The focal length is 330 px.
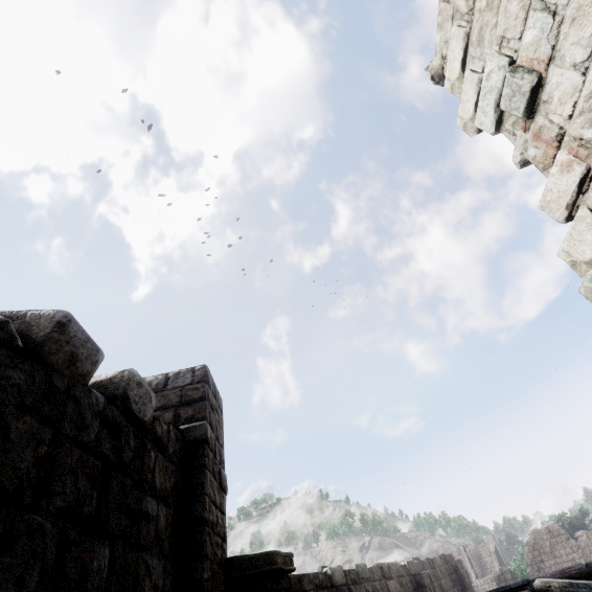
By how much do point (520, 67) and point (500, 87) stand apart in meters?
0.28

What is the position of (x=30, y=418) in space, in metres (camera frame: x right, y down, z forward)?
(-1.61, 0.75, 2.05)

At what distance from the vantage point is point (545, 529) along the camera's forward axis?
689 inches

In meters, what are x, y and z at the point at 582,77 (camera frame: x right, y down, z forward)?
(2.27, -1.73, 2.65)

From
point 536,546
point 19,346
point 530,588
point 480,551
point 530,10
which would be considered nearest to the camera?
point 19,346

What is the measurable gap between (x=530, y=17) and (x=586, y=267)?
2262 mm

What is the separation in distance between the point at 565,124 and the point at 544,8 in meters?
0.95

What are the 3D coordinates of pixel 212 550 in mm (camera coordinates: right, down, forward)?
(-1049, 3214, 4161)

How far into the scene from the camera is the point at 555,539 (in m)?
17.1

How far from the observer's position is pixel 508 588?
3587mm

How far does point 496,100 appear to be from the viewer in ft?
11.6

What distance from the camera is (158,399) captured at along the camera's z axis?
5259 mm

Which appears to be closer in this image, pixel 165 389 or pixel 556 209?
pixel 556 209

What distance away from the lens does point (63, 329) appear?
2.43 metres

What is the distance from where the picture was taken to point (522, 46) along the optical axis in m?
3.11

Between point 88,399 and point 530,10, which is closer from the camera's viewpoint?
point 88,399

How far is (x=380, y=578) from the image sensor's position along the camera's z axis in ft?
33.2

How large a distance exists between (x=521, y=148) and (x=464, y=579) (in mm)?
19897

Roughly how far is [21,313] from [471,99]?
4941mm

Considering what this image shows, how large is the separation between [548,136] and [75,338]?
14.5ft

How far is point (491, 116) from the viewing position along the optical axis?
3.67 meters

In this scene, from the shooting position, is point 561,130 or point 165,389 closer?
point 561,130

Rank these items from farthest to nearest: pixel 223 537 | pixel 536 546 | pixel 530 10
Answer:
pixel 536 546
pixel 223 537
pixel 530 10
